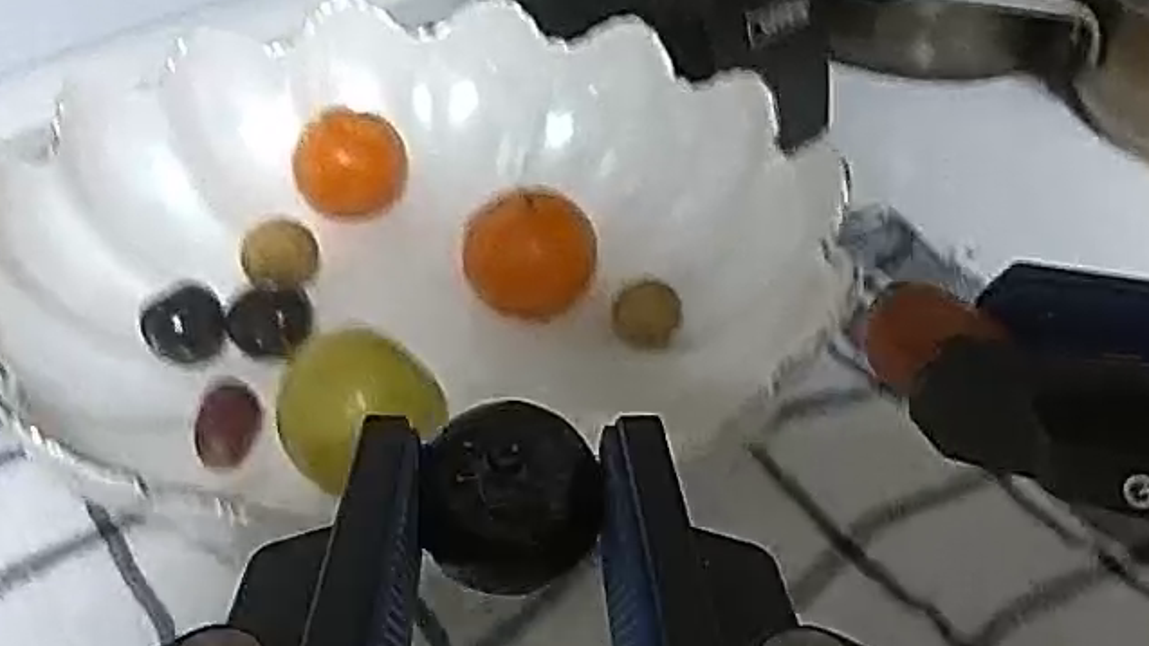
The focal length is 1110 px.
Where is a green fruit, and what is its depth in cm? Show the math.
Pixel: (345, 376)
Opposite edges: (282, 442), (415, 359)
Size in the image = √((415 - 282)² + (442 - 359)²) = 157 px
Real size ≈ 4.3 cm
Depth = focal length · real size / size in the image = 1110 · 4.3 / 157 = 30.4 cm
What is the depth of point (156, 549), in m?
0.302
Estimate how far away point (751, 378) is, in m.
0.308
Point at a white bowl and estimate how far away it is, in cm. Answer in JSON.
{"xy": [145, 188], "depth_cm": 40.7}
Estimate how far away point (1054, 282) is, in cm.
15.2
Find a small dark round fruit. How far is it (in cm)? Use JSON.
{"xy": [184, 320], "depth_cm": 35.3}
